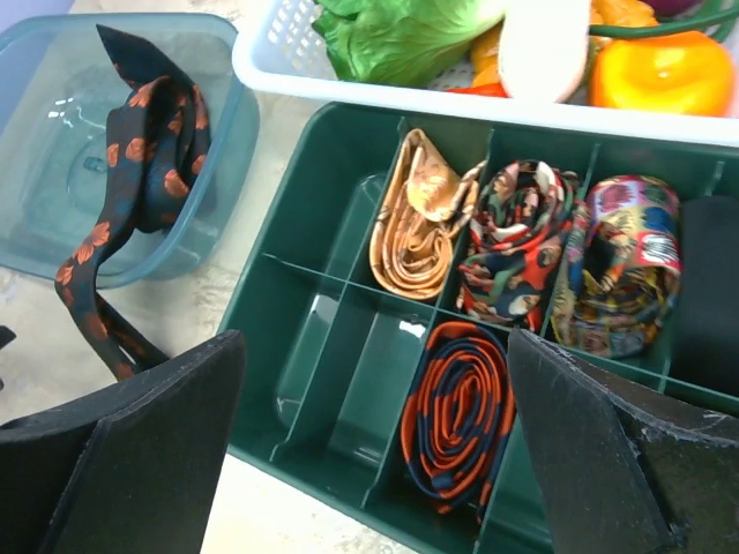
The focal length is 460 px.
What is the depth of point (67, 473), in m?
0.07
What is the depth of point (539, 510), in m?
0.28
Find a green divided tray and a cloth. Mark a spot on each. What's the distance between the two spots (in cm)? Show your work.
Green divided tray: at (335, 343), depth ≈ 29.0 cm
Cloth: at (520, 225), depth ≈ 25.2 cm
Difference in the image plane ≈ 12.7 cm
Depth difference = 29.0 - 25.2 = 3.8 cm
Straight-line distance = √(difference in the image plane² + depth difference²) = √(12.7² + 3.8²) = 13.3 cm
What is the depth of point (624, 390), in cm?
9.7
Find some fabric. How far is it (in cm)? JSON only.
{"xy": [619, 270], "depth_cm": 22.1}
